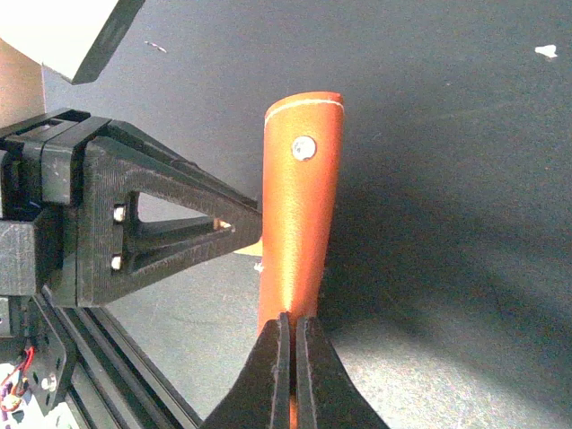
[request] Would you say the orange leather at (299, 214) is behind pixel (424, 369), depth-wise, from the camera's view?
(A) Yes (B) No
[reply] B
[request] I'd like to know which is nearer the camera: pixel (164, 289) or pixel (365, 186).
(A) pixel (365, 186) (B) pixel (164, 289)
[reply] A
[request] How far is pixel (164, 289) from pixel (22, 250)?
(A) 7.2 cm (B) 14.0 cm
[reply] B
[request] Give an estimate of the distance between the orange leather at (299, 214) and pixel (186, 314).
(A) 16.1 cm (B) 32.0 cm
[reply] A
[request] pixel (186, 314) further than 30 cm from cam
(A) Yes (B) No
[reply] B
